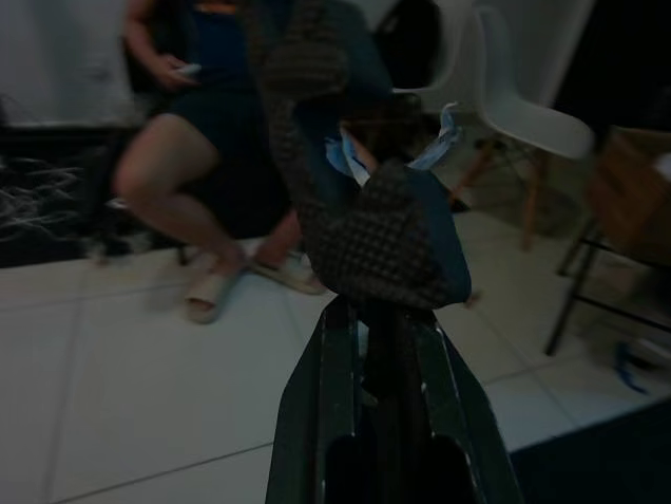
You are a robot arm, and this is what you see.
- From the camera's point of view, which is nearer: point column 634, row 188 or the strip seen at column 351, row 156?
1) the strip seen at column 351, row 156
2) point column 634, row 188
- 1) the strip seen at column 351, row 156
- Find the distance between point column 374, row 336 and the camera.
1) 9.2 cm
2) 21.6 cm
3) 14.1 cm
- 1) 9.2 cm
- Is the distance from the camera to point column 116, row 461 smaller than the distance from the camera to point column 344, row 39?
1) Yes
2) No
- 2) No
